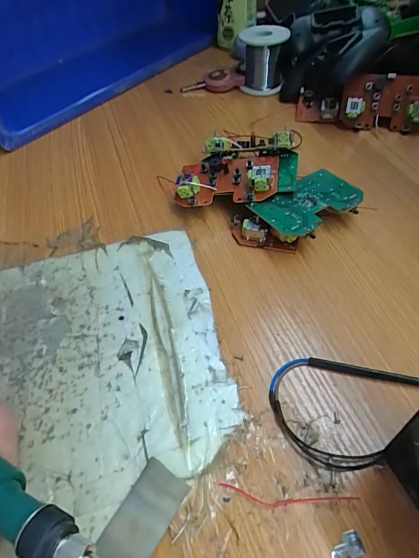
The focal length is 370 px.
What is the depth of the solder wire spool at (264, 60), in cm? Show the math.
Endpoints: (264, 24), (264, 95)
Actual size ≈ 9.0 cm
Size in the image = 95 - 24 = 71 px
Distance from the camera = focal length × actual size / size in the image = 370 × 9.0 / 71 = 46.9 cm
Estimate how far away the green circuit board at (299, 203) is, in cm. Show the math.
Endpoints: (247, 205), (363, 192)
Actual size ≈ 9.9 cm
Size in the image = √((363 - 247)² + (205 - 192)²) = 117 px
Distance from the camera = focal length × actual size / size in the image = 370 × 9.9 / 117 = 31.3 cm
